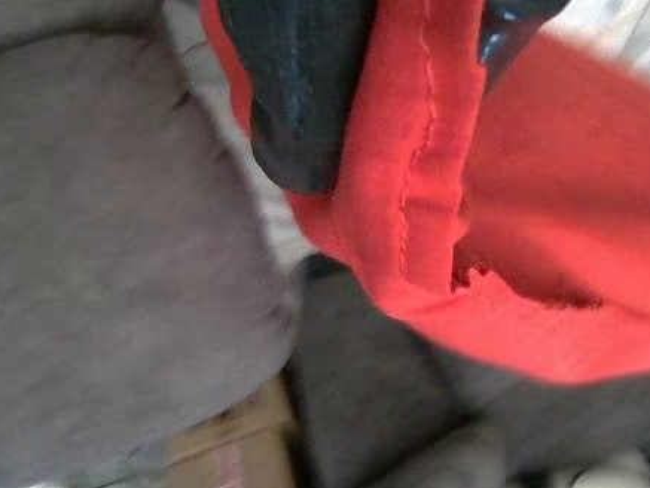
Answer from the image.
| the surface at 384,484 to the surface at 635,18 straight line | 82.3 centimeters |
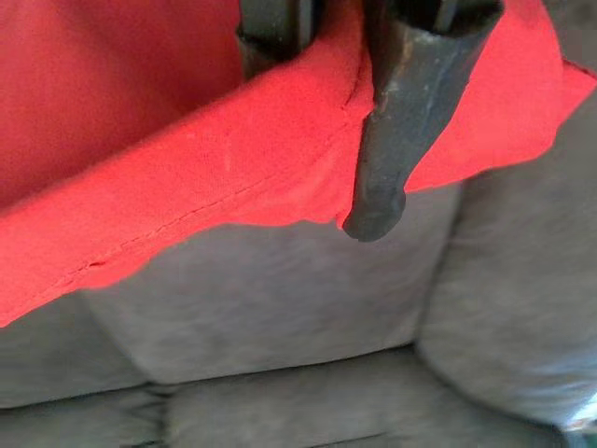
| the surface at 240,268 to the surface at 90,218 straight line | 46.3 centimeters |
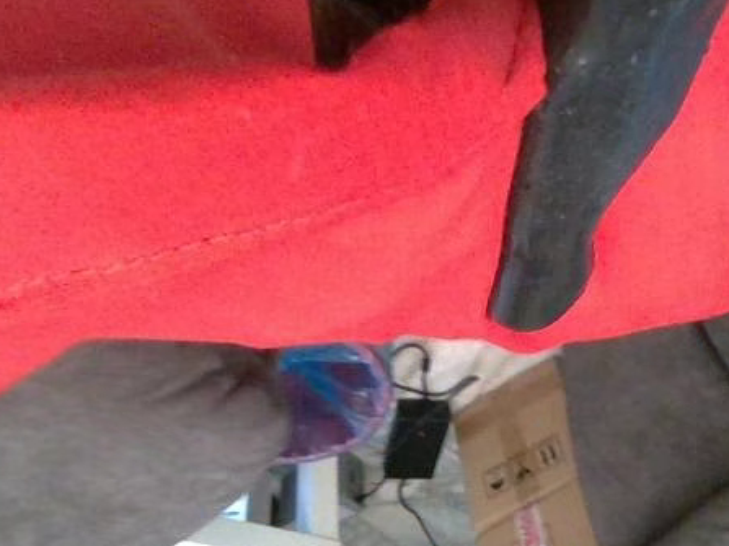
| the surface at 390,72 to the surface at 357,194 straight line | 1.1 centimeters |
